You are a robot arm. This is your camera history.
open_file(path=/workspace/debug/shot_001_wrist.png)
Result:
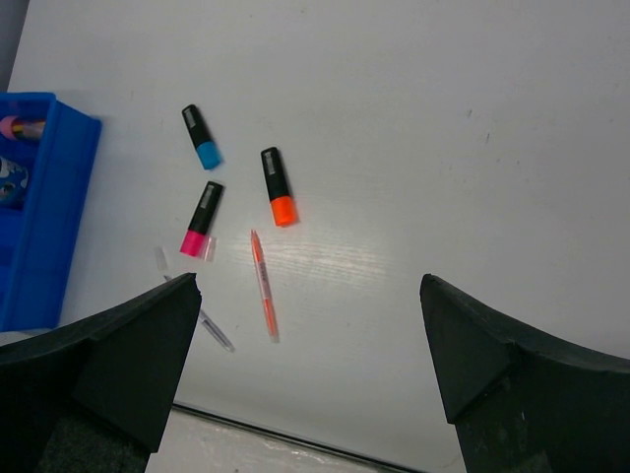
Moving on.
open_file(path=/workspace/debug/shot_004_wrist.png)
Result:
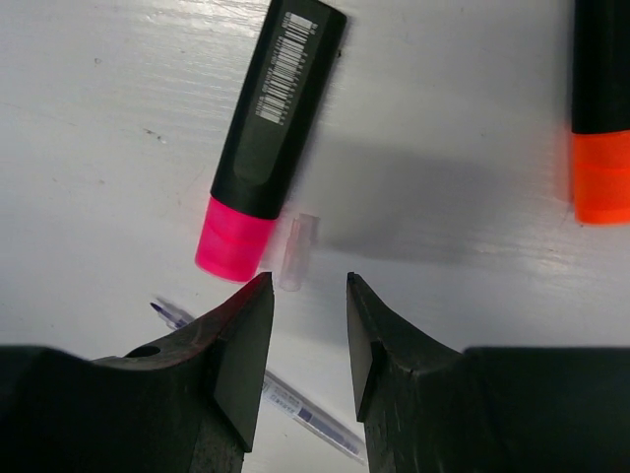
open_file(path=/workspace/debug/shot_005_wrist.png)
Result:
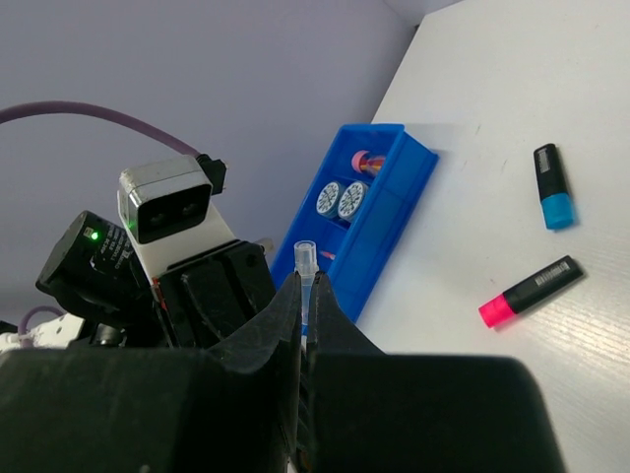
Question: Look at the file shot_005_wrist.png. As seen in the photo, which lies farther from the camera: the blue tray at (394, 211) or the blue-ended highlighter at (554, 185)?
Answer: blue tray

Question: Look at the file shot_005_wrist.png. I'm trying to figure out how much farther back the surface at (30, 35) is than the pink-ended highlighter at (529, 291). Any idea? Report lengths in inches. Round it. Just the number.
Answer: 8

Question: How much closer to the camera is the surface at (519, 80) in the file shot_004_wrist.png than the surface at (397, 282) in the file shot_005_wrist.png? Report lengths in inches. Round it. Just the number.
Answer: 17

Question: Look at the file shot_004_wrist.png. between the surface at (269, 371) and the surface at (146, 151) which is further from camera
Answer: surface at (269, 371)

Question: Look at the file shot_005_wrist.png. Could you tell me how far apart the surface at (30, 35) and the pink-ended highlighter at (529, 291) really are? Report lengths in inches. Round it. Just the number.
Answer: 31

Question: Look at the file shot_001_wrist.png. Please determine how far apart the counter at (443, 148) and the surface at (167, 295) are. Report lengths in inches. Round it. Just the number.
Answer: 16

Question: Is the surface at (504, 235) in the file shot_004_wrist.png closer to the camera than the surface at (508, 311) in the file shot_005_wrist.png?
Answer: yes

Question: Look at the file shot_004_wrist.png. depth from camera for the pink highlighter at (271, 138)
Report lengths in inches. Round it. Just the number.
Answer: 5

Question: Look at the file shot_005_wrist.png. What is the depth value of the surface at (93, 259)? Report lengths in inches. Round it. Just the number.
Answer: 10

